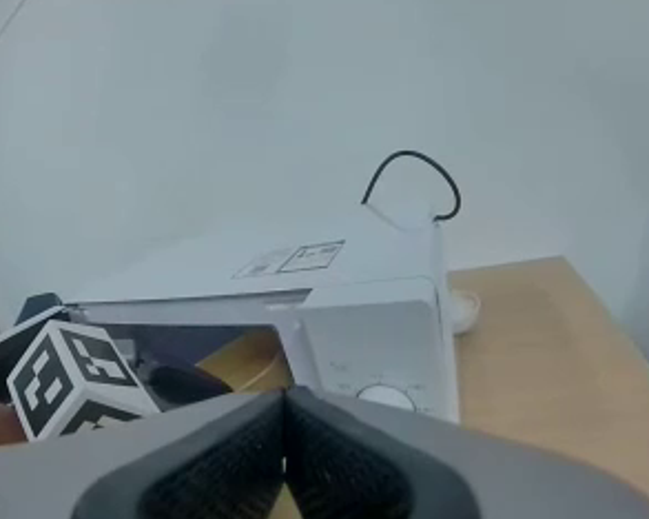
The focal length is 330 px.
is pixel column 16, row 227 behind pixel column 21, row 85 depth-wise
(1) No
(2) Yes
Answer: (2)
Estimate the camera's range to pixel column 78, row 169.
(1) 56.9 cm
(2) 97.7 cm
Answer: (2)
Is pixel column 131, row 302 set back farther from the camera than pixel column 249, row 198?
(1) No
(2) Yes
Answer: (1)
Say whether pixel column 499, row 280 is located less than 200 cm from the camera that shot this.
(1) Yes
(2) No
Answer: (1)
